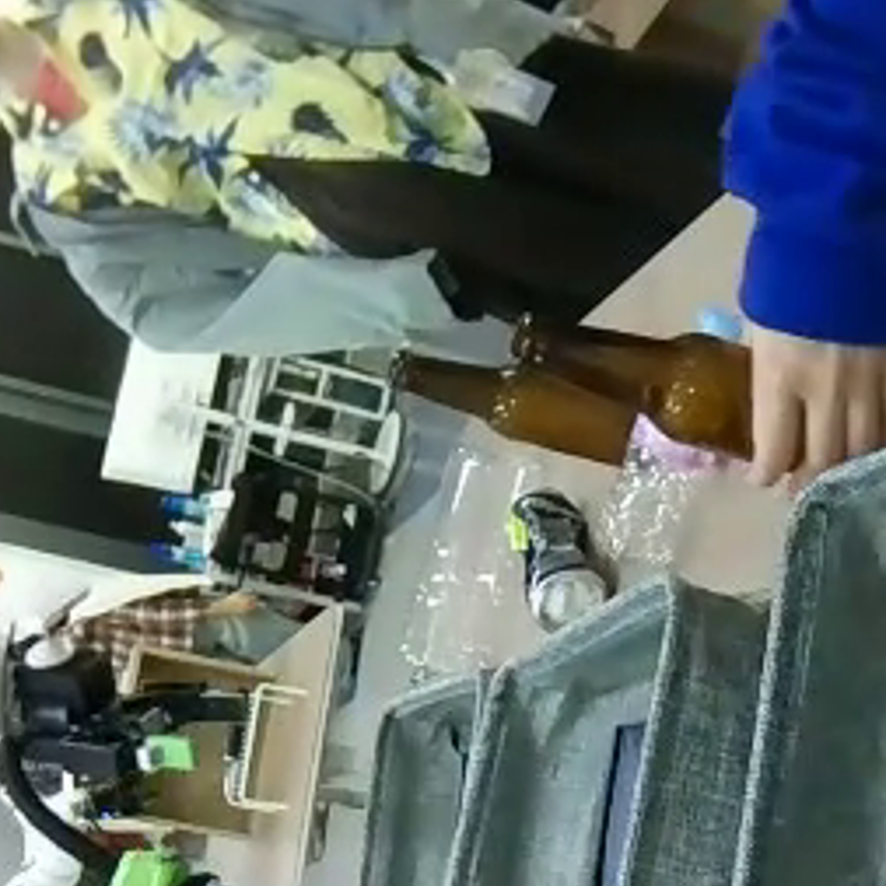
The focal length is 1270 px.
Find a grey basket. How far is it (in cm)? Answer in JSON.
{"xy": [667, 656], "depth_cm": 57.2}
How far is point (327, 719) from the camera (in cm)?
245.4
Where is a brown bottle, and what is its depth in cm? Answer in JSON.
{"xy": [527, 407], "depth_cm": 85.7}
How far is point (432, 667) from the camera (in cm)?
127.4
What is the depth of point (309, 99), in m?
1.460
